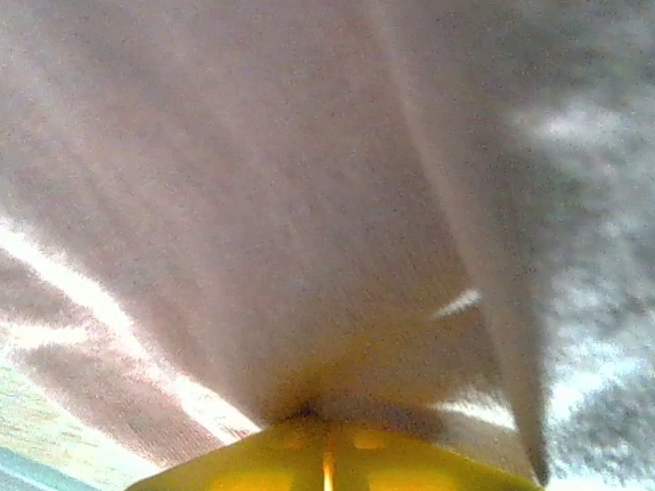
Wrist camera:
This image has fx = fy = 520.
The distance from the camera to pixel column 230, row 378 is 9 cm.
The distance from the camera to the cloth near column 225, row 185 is 6 cm.
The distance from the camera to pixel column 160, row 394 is 11 cm.
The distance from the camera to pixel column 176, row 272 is 8 cm.
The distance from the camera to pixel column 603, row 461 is 7 cm.
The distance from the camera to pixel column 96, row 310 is 9 cm.
